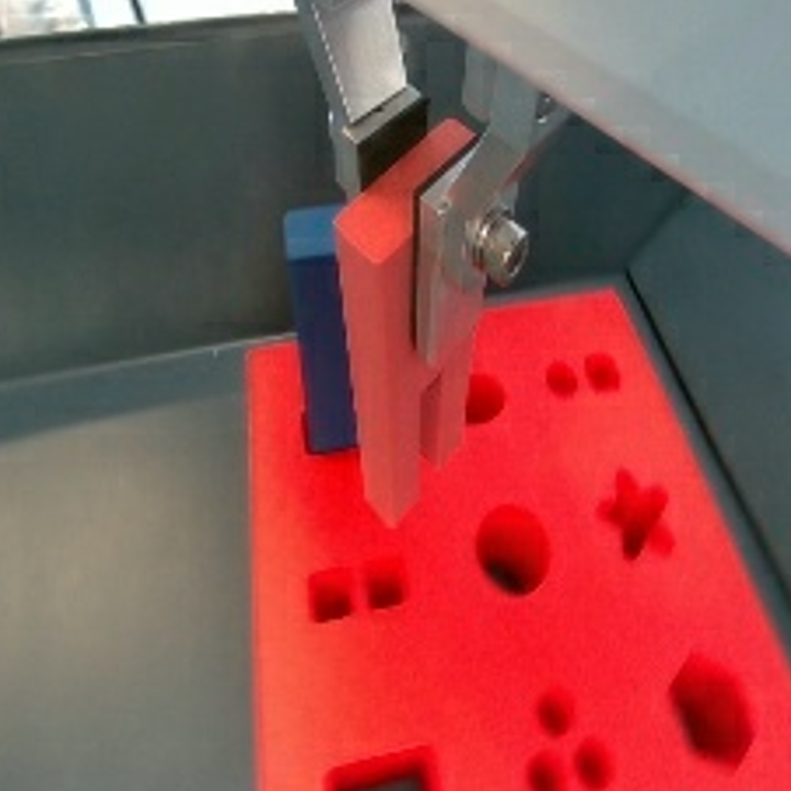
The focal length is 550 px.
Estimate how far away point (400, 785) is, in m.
0.247
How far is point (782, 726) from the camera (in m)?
0.227
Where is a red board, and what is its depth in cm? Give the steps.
Position in the image: (565, 645)
Endpoints: (255, 581), (745, 571)
Size in pixels = sqrt((745 - 255)^2 + (581 - 571)^2) = 490 px
Real size: about 23.1 cm
Depth = focal length * real size / size in pixels = 550 * 23.1 / 490 = 25.9 cm
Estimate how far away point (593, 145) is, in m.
0.363
